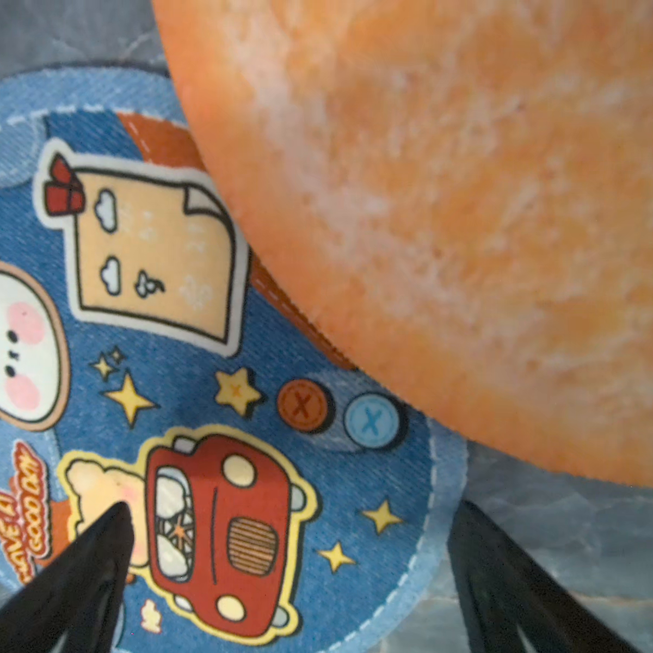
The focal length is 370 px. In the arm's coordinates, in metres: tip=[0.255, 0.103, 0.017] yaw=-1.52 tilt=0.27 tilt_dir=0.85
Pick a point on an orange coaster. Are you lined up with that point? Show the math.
Orange coaster: pixel (512, 186)
Spot straight below the gripper: (292, 511)
Offset right in the image ≈ 0.040 m
Offset up in the image ≈ 0.078 m
Image right, in the arm's axes = (cos(yaw), sin(yaw)) = (cos(-1.52), sin(-1.52)) = (0.051, -0.999)
Image up, in the arm's axes = (-sin(yaw), cos(yaw)) = (0.999, 0.051)
Move = offset right × image right + offset up × image up = 0.040 × (0.051, -0.999) + 0.078 × (0.999, 0.051) = (0.080, -0.036) m
Goal = tip + move = (0.255, 0.103) + (0.080, -0.036) = (0.335, 0.067) m
Length of the move = √(0.080² + (-0.036)²) = 0.088 m
Lined up (within 0.02 m)? 0.088 ≥ 0.02, so no
